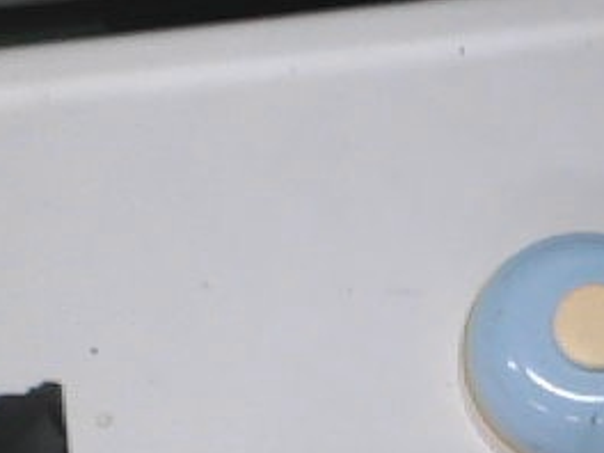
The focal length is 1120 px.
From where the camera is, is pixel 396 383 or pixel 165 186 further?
pixel 165 186

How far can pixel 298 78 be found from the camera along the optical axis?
336 millimetres

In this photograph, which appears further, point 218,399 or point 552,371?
point 218,399

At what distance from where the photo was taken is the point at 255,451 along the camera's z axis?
0.969ft

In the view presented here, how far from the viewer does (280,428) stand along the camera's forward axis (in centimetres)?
29.7

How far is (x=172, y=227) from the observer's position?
32.3cm

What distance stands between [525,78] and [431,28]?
0.033m

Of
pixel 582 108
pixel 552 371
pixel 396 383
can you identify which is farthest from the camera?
pixel 582 108

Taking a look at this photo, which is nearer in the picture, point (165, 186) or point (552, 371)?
point (552, 371)

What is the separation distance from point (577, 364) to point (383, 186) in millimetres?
89

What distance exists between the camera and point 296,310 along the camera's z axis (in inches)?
12.13

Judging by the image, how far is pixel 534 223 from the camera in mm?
307

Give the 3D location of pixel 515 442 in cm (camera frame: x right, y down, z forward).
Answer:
(5.1, 5.1, 26.4)

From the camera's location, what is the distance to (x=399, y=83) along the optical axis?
1.083 ft

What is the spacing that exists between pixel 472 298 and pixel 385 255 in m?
0.027

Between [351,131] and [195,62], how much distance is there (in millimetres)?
54

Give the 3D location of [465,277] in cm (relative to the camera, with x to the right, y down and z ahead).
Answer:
(4.5, 1.4, 30.4)

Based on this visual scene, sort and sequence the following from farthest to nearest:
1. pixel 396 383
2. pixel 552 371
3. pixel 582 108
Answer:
pixel 582 108, pixel 396 383, pixel 552 371

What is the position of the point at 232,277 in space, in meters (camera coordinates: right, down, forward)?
(-0.019, 0.014, 0.315)

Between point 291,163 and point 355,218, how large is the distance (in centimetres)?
2.6

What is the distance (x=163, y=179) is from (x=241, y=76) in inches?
1.54

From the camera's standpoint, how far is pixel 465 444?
0.289 m

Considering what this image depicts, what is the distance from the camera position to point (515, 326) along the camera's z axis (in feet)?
0.856
